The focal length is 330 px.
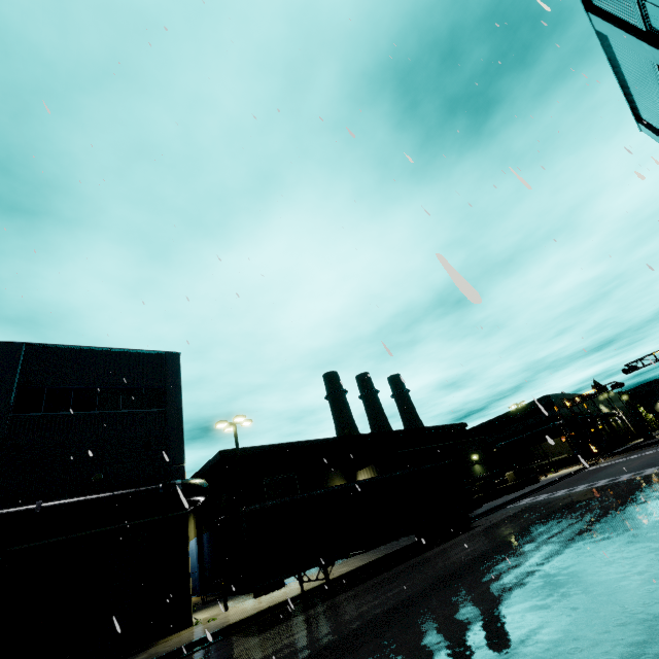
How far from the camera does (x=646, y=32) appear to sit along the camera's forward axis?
33.8 feet

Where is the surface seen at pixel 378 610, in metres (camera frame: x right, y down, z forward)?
(1.46, 8.40, 9.87)

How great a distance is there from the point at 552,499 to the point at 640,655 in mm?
21647

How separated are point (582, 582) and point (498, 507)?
22.4 m

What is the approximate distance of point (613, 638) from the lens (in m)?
4.84

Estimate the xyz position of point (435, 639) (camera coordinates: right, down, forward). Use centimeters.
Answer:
(214, 628, 667)

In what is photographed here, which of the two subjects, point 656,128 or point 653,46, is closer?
point 653,46

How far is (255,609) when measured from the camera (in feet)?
48.4

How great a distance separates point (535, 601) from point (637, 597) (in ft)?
6.17

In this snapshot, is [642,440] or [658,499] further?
[642,440]

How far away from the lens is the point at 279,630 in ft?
36.4

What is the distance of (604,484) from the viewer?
2116cm

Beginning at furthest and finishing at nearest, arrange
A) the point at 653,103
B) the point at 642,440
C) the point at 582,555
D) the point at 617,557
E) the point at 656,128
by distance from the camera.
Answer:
the point at 642,440 > the point at 656,128 > the point at 653,103 > the point at 582,555 > the point at 617,557

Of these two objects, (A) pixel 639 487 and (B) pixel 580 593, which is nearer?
(B) pixel 580 593

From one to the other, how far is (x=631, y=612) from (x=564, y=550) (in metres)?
5.36

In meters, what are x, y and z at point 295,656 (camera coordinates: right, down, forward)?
(-0.86, 8.18, 8.24)

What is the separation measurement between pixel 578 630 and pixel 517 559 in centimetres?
604

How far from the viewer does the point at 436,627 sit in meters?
7.26

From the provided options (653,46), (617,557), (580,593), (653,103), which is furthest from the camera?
(653,103)

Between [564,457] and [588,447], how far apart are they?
856 cm

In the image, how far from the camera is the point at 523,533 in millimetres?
14078

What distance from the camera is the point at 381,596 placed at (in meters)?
11.3

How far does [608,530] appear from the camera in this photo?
34.4 feet
